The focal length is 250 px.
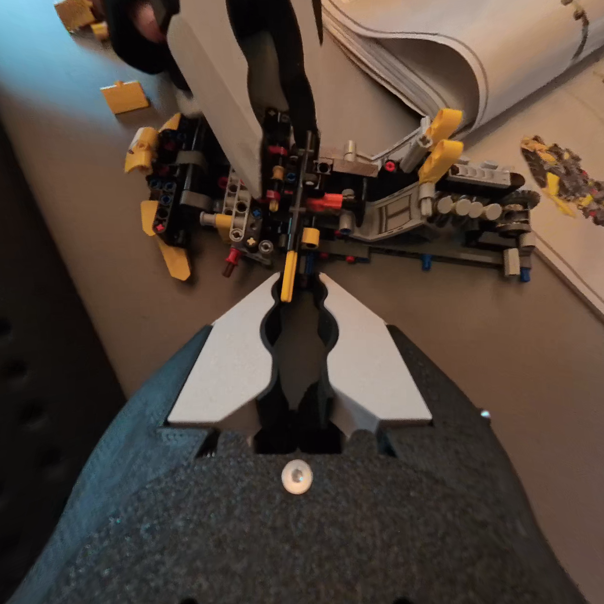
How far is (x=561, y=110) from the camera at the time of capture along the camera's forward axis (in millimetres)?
192

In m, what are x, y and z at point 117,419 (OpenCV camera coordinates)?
(-0.047, 0.030, 0.064)

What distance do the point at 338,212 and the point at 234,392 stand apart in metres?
0.11

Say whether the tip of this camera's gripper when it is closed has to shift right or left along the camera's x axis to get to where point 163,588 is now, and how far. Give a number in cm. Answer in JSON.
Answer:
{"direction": "left", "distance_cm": 2.0}

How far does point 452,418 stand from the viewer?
64mm

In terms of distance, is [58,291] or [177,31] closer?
[177,31]

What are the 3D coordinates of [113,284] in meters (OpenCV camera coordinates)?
(-0.109, -0.010, 0.147)

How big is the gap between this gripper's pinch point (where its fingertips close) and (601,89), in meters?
0.29

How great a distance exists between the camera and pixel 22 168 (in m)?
0.16

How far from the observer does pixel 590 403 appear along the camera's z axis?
15.0cm

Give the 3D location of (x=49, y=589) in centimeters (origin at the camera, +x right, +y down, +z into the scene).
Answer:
(-3.9, 4.5, 3.9)

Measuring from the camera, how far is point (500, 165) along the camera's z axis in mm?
179

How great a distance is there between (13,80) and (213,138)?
153mm

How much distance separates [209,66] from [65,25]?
0.18 metres

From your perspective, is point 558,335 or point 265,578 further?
point 558,335

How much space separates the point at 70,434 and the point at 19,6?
0.30m

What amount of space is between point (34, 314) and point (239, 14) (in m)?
0.18

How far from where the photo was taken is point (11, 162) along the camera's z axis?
15.2 centimetres

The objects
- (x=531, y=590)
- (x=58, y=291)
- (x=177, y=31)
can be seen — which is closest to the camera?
(x=531, y=590)

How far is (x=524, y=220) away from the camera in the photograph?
145 mm

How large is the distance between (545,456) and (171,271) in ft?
0.78

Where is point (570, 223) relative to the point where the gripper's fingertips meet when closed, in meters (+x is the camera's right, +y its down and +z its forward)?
(0.185, -0.039, 0.021)

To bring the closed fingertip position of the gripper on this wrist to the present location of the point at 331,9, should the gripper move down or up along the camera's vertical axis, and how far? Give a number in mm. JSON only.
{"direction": "up", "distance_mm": 214}

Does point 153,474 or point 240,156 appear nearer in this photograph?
point 153,474

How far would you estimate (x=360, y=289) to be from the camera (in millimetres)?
157

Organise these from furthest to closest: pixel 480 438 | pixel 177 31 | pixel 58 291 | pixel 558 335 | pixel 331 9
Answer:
pixel 331 9
pixel 558 335
pixel 58 291
pixel 177 31
pixel 480 438

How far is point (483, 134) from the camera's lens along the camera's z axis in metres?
0.18
